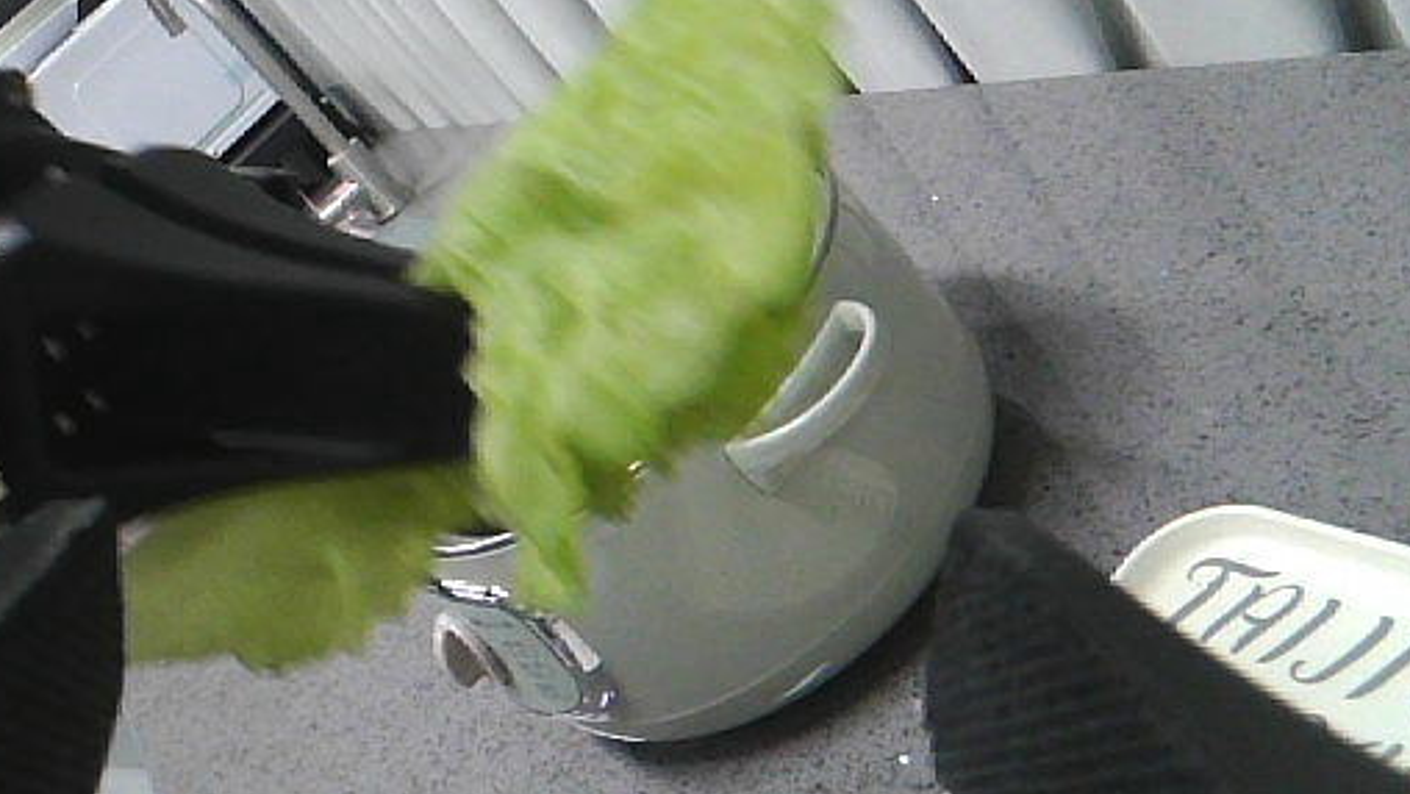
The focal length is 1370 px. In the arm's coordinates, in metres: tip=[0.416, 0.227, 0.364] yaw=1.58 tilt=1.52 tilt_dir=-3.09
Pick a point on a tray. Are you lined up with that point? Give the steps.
Tray: pixel (1311, 609)
Where the gripper would land, going straight down: below the picture
Error right in the picture ≈ 0.063 m
Error up in the picture ≈ 0.240 m
Picture right, in the arm's axes = (cos(yaw), sin(yaw)) = (cos(1.58), sin(1.58)) = (-0.009, 1.000)
Picture up, in the arm's axes = (-sin(yaw), cos(yaw)) = (-1.000, -0.009)
Move = error right × picture right + error up × picture up = 0.063 × (-0.009, 1.000) + 0.240 × (-1.000, -0.009) = (-0.241, 0.061) m
New position = tip + move = (0.416, 0.227) + (-0.241, 0.061) = (0.175, 0.288) m
Distance to move = √((-0.241)² + 0.061²) = 0.249 m
Lined up (within 0.02 m)? 0.249 ≥ 0.02, so no
